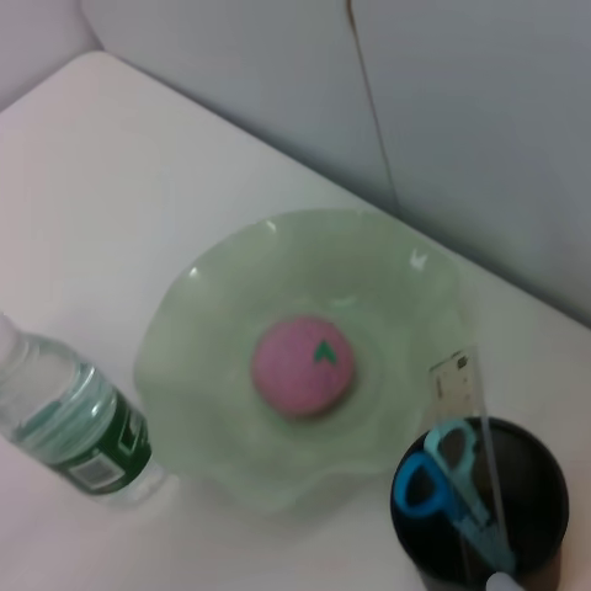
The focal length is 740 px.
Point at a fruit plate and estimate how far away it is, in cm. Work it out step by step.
Position in the image: (349, 267)
Endpoints: (227, 488), (369, 212)
Span in the image = √((369 − 227)² + (488 − 212)²) = 310 px
Physical span ≈ 21.1 cm
Distance = focal length × physical span / span in the image = 740 × 21.1 / 310 = 50.4 cm
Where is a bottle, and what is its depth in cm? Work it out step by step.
Position in the image: (51, 403)
Endpoints: (30, 454), (94, 367)
Span in the image = √((94 − 30)² + (454 − 367)²) = 108 px
Physical span ≈ 5.8 cm
Distance = focal length × physical span / span in the image = 740 × 5.8 / 108 = 39.7 cm
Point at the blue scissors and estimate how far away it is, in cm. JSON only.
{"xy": [464, 507], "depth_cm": 37.4}
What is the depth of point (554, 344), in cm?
50.5
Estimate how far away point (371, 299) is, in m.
0.536
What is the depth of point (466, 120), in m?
0.461
